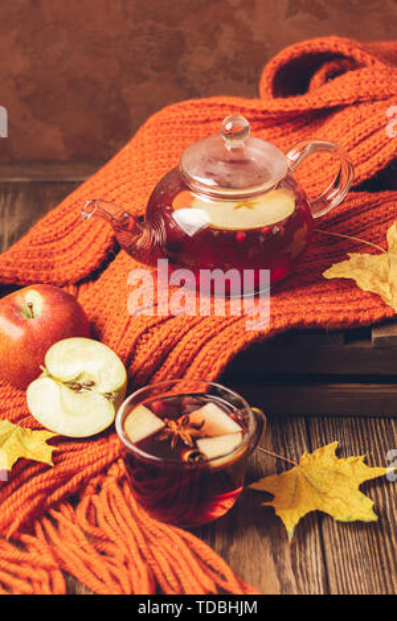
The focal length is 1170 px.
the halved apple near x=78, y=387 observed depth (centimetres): 79.6
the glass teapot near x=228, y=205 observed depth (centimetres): 80.5
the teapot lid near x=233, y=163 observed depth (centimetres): 81.2
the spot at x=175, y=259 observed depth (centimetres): 83.7
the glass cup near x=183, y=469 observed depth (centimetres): 71.3
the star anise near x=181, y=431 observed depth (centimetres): 74.8
